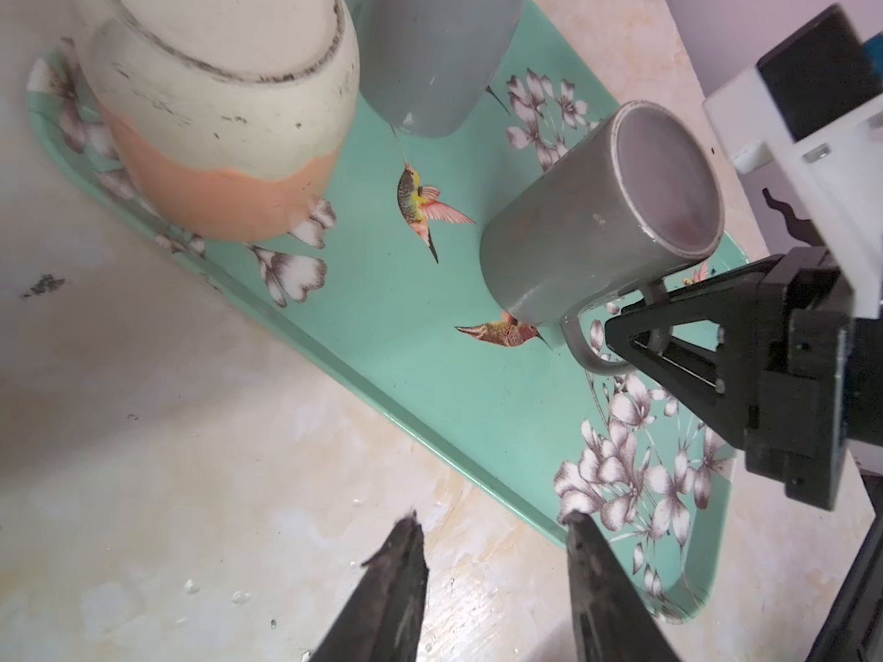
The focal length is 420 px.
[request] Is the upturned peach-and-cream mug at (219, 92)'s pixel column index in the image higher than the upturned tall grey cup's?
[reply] no
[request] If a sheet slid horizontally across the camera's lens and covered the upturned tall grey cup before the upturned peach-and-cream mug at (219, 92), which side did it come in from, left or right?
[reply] right
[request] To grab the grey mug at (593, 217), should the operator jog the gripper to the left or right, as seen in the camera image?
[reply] right
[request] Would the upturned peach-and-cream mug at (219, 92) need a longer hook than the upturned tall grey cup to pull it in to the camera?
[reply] no
